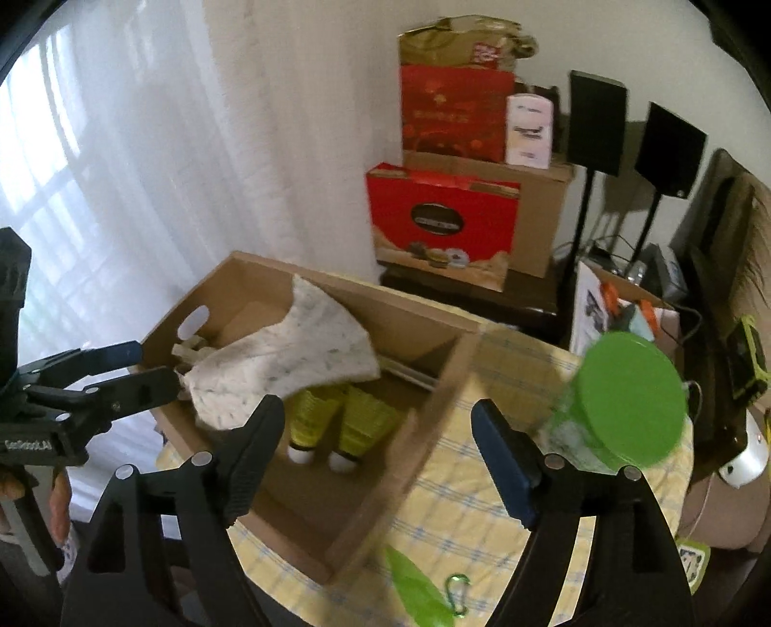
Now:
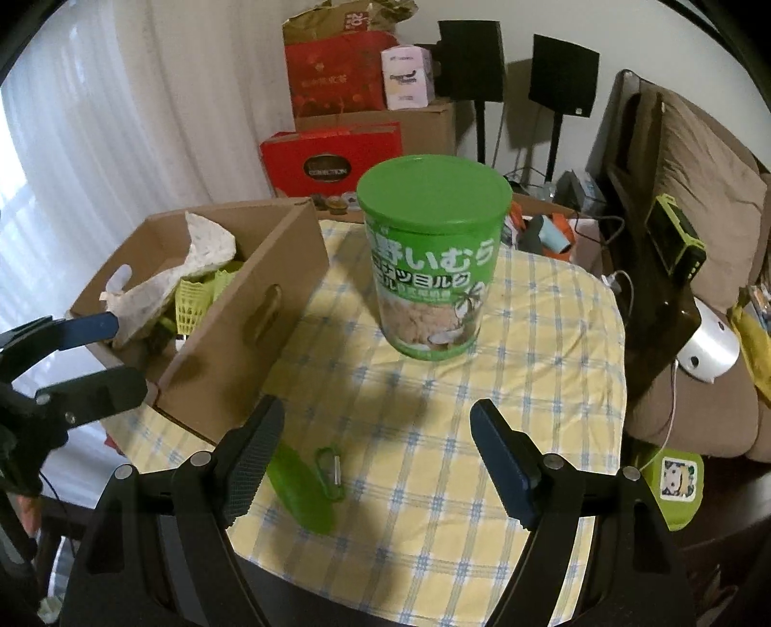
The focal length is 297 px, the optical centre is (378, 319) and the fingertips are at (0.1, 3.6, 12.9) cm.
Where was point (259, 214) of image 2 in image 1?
[410, 322]
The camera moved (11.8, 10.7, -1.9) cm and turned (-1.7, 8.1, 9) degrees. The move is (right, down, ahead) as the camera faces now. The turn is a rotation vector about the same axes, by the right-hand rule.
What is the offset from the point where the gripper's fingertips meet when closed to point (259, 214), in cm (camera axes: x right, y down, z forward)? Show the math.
In image 1: (410, 322)
Lens distortion: too large to triangulate
Depth ≈ 29.6 cm
Right of the camera ≈ -13.3 cm
Down from the camera ≈ -11.6 cm
Offset = (right, down, depth) − fingertips = (-13.3, -11.6, 29.6) − (0.1, 3.6, 12.9) = (-13.4, -15.2, 16.7) cm
If I closed now, would that point be between the fingertips? no
